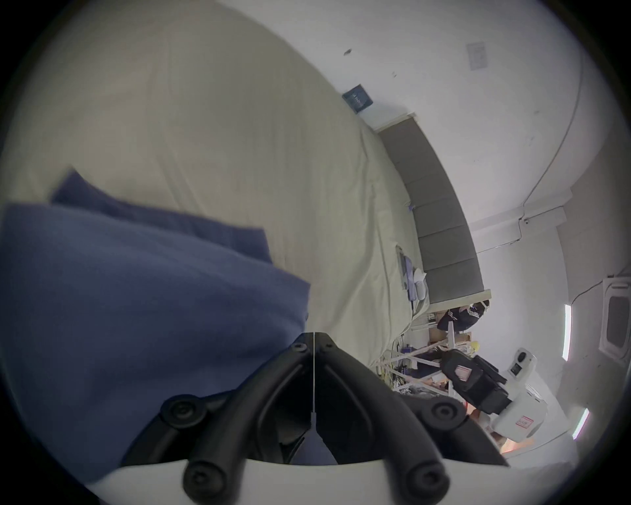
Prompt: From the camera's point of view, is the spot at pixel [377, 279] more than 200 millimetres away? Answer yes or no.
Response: Yes.

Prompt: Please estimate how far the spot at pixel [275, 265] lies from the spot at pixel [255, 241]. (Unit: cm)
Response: 3.4

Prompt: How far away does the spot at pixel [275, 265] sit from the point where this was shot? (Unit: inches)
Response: 7.7

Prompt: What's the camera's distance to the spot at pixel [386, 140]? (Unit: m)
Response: 1.016

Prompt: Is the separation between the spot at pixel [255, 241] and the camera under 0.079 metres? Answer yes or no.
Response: No.

